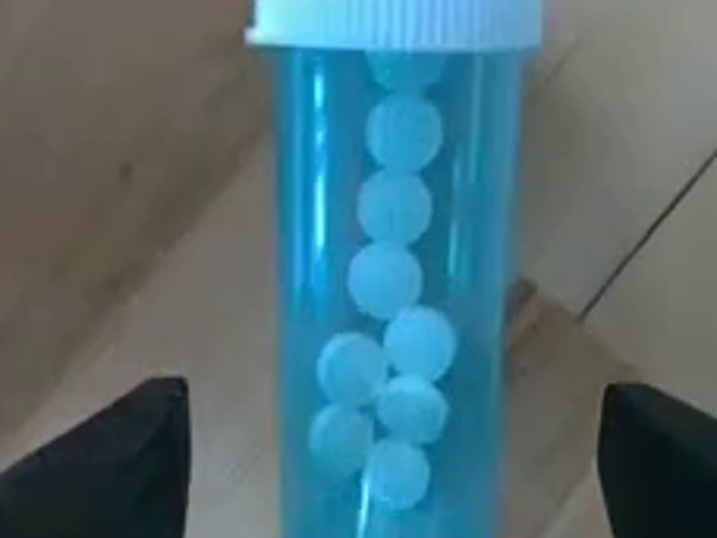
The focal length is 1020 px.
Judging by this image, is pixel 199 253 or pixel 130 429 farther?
pixel 199 253

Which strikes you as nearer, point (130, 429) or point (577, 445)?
point (130, 429)

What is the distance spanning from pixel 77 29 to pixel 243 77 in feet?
0.06

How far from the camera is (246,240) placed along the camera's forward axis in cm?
10.9

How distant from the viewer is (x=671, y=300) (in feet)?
0.37

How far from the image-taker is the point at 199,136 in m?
0.11

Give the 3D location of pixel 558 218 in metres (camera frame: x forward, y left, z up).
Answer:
(0.110, -0.021, 0.005)

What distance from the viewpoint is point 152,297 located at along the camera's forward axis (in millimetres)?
111

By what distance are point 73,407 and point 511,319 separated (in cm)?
5.0

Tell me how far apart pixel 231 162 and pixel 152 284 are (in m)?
0.02

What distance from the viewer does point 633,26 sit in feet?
0.35

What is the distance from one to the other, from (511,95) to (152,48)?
37 millimetres

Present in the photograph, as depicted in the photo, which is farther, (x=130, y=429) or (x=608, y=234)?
(x=608, y=234)

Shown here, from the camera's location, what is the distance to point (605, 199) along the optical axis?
110mm

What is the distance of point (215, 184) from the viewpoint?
0.11 metres

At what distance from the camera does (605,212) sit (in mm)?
110

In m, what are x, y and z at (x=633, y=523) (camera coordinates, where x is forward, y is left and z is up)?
(0.099, -0.026, -0.024)

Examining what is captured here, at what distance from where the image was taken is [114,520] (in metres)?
0.08

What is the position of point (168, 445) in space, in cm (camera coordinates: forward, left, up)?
(9.2, 1.7, -1.6)

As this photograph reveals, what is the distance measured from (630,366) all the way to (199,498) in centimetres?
5.1

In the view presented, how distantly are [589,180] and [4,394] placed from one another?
2.69 inches
